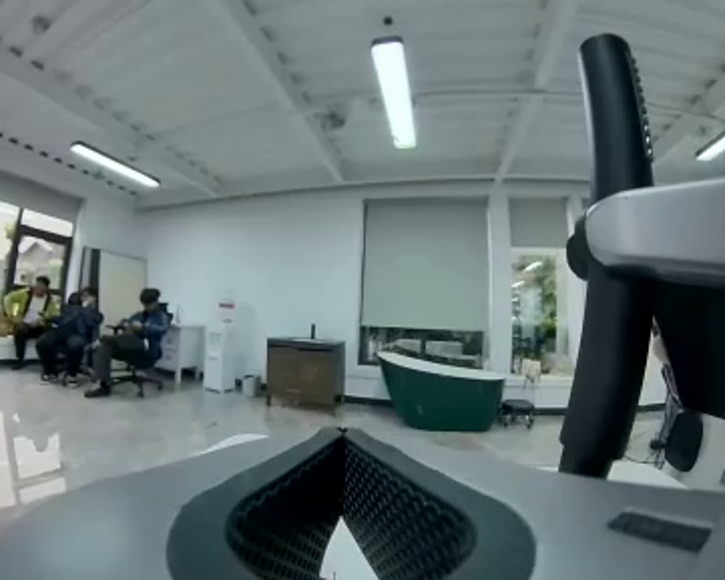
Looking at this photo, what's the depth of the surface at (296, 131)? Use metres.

2.750m

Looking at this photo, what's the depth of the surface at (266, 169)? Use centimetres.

351.3cm

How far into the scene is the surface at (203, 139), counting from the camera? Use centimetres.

276.5cm

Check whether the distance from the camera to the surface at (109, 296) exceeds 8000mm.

Nope

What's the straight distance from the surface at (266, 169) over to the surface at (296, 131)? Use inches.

37.2in

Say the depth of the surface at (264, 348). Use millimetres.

3640mm

